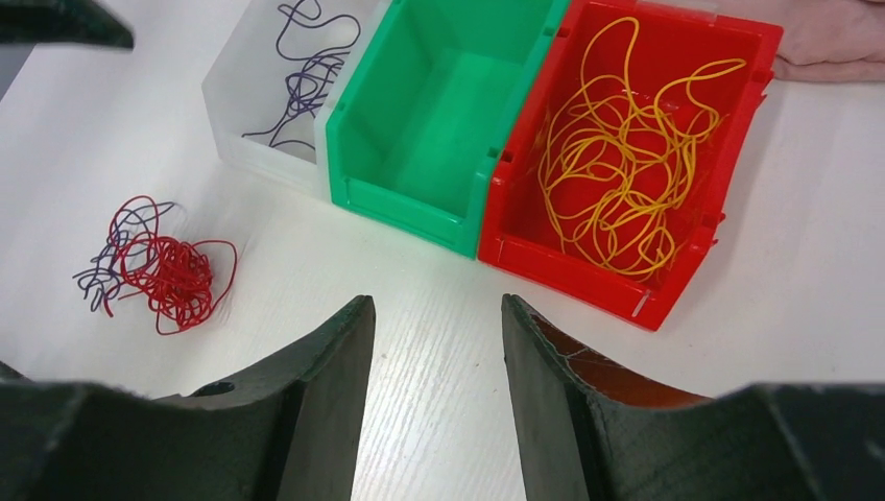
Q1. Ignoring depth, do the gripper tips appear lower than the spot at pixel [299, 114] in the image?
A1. Yes

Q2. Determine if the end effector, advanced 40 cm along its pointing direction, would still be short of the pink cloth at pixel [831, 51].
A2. No

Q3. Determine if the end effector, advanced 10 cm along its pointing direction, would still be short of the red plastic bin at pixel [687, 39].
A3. Yes

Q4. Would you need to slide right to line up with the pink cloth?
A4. Yes

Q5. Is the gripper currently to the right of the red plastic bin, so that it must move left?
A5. No

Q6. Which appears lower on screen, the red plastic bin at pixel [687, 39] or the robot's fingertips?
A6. The robot's fingertips

